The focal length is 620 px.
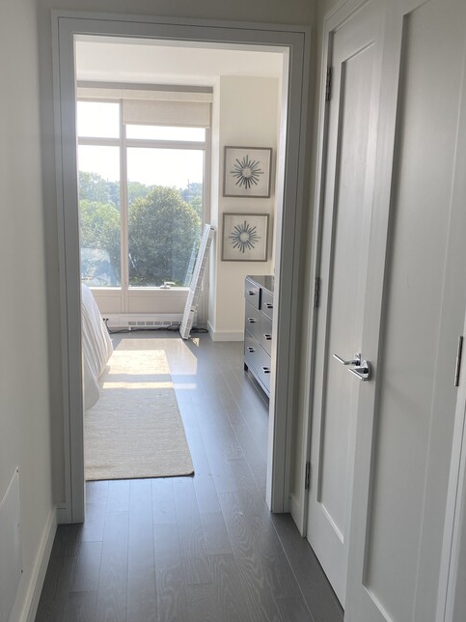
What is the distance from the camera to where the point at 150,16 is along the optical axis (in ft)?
8.56

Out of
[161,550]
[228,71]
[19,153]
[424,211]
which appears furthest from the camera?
[228,71]

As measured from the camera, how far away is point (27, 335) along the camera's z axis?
2.22m

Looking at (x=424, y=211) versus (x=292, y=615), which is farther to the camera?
(x=292, y=615)

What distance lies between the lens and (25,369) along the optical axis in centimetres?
217

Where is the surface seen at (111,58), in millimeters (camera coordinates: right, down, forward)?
(-1131, -2340, 5922)

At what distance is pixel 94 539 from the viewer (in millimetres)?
2728

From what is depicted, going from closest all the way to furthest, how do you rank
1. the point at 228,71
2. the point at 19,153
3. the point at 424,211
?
the point at 424,211 < the point at 19,153 < the point at 228,71

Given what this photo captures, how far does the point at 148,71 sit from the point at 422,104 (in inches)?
212

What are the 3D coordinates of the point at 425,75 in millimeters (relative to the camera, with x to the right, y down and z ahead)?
(508, -618, 1683)

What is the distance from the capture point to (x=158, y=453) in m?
3.68

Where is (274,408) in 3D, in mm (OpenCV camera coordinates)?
(197, 463, 2953)

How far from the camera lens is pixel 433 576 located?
1.60 meters

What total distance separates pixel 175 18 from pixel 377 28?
961mm

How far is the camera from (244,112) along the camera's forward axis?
21.9ft

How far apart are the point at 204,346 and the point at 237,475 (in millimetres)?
3335

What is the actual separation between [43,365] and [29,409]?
0.39 meters

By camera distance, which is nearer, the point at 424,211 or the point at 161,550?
the point at 424,211

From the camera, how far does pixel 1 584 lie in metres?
1.69

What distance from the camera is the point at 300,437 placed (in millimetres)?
2902

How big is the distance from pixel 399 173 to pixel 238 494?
6.48 ft

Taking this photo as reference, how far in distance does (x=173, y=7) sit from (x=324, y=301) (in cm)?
136

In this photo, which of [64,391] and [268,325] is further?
[268,325]
